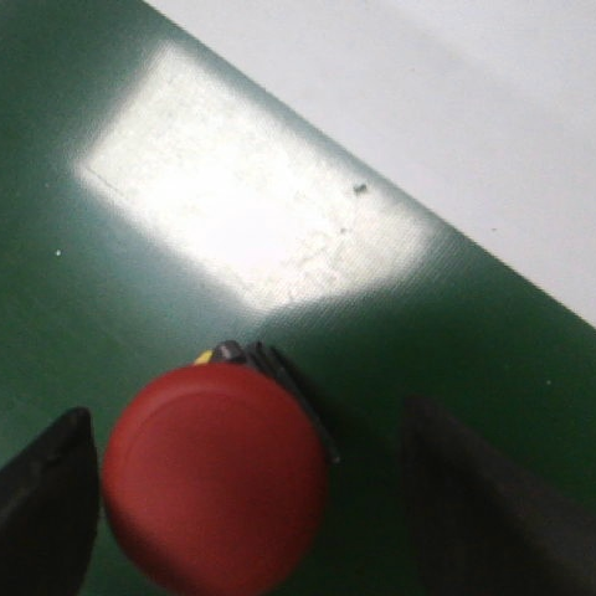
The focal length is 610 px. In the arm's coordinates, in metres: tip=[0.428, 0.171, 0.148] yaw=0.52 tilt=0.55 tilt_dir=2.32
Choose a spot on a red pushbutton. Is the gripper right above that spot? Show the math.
Red pushbutton: pixel (214, 465)
Spot straight below the gripper: (253, 449)
Error right in the image ≈ -0.004 m
Error up in the image ≈ 0.000 m
Image right, in the arm's axes = (cos(yaw), sin(yaw)) = (cos(0.52), sin(0.52)) = (0.868, 0.497)
Image up, in the arm's axes = (-sin(yaw), cos(yaw)) = (-0.497, 0.868)
Move = error right × image right + error up × image up = -0.004 × (0.868, 0.497) + 0.000 × (-0.497, 0.868) = (-0.003, -0.002) m
New position = tip + move = (0.428, 0.171) + (-0.003, -0.002) = (0.425, 0.169) m
Length of the move = √((-0.003)² + (-0.002)²) = 0.004 m
Lined up (within 0.02 m)? 0.004 < 0.02, so yes
